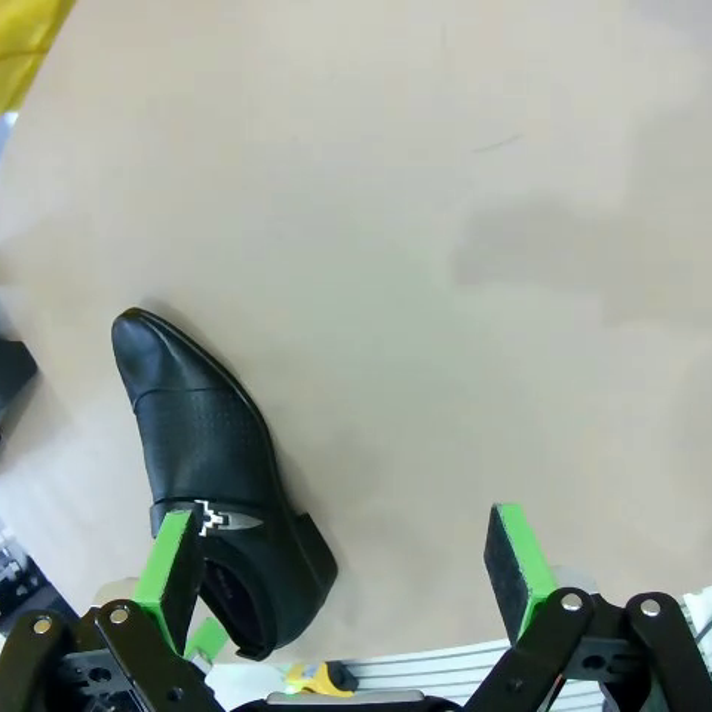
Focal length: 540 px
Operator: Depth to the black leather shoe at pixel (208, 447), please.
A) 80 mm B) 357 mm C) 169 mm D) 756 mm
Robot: B) 357 mm
